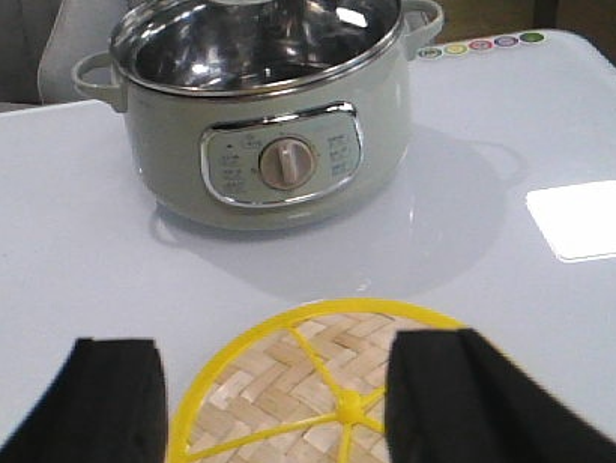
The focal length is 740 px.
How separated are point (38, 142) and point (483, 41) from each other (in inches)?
19.62

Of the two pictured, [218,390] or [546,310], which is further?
[546,310]

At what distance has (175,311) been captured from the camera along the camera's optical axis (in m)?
0.55

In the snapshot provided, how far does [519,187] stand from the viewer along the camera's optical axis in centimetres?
63.0

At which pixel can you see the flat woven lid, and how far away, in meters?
[301,447], 0.414 meters

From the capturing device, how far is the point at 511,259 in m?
0.57

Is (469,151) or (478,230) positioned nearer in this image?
(478,230)

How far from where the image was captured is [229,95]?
50.9 centimetres

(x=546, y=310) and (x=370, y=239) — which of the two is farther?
(x=370, y=239)

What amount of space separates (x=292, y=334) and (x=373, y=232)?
14.2 cm

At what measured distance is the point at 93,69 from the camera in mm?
618

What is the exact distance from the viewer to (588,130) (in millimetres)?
683

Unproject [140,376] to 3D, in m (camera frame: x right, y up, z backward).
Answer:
(-0.022, -0.019, -0.099)

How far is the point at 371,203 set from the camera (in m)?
0.63

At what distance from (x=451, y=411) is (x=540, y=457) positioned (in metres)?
0.02

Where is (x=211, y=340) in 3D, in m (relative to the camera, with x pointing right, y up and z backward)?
(-0.069, -0.077, -0.528)

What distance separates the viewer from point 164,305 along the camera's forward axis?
557 mm

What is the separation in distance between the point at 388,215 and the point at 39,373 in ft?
0.97
